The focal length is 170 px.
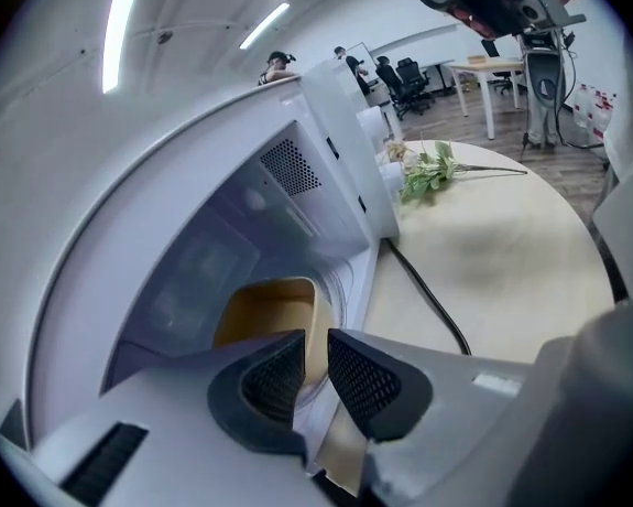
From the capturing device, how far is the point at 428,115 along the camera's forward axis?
2036 millimetres

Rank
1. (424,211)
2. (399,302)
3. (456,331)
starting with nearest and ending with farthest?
(456,331), (399,302), (424,211)

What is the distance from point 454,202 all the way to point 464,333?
24.5cm

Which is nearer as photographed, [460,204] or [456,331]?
[456,331]

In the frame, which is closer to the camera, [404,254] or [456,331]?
[456,331]

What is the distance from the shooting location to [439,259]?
0.237 m

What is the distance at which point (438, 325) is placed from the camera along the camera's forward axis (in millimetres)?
190

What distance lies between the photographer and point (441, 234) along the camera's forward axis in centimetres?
25.5

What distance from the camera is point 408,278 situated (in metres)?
0.251

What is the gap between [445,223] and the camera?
260 millimetres

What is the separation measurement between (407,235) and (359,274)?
13.8 cm

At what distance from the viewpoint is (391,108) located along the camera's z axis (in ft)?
3.247

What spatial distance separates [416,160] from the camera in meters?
0.295

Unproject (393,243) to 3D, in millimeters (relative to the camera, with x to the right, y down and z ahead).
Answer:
(147, -19, 301)

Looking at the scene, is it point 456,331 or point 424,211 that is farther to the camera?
point 424,211

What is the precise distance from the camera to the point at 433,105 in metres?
2.156

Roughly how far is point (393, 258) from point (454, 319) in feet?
0.457

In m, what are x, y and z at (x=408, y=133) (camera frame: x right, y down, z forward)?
(1.437, -1.847, 2.021)

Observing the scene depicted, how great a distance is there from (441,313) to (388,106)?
4.914 feet

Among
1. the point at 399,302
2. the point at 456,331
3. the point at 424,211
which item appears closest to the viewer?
the point at 456,331

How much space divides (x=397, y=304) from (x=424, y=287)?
0.161 ft

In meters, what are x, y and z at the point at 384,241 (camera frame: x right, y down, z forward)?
(0.131, -0.022, 0.306)

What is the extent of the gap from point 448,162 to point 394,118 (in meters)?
1.305
